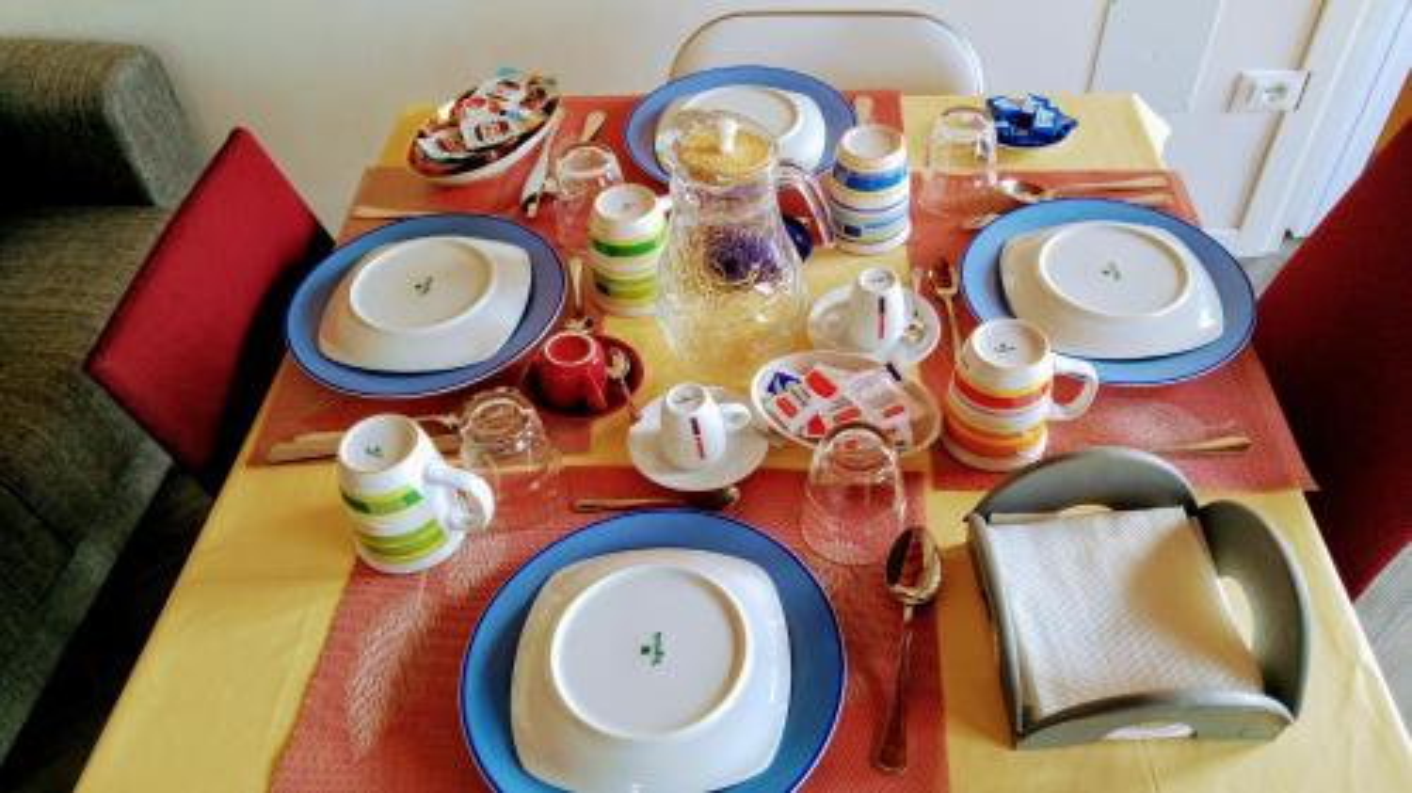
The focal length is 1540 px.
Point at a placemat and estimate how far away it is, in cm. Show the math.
Location: (436, 622)
Endpoints: (312, 678), (933, 633)
Apparent size = √((933 - 312)² + (678 - 633)²) = 623 px
Real size ≈ 44.8 cm
Distance = focal length · real size / apparent size = 1540 · 44.8 / 623 = 110.7 cm
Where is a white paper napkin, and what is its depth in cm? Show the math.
Location: (1114, 608)
Endpoints: (995, 565), (1252, 656)
Apparent size = √((1252 - 995)² + (656 - 565)²) = 273 px
Real size ≈ 18.8 cm
Distance = focal length · real size / apparent size = 1540 · 18.8 / 273 = 106.1 cm
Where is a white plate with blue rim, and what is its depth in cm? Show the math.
Location: (659, 534)
Endpoints: (467, 653), (840, 633)
Apparent size = √((840 - 467)² + (653 - 633)²) = 374 px
Real size ≈ 26.3 cm
Distance = focal length · real size / apparent size = 1540 · 26.3 / 374 = 108.3 cm
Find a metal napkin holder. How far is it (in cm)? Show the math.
Location: (1229, 560)
Endpoints: (998, 486), (1297, 706)
Apparent size = √((1297 - 998)² + (706 - 486)²) = 371 px
Real size ≈ 25.0 cm
Distance = focal length · real size / apparent size = 1540 · 25.0 / 371 = 103.8 cm
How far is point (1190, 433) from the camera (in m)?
1.229
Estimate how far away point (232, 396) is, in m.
1.455
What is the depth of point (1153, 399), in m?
1.258
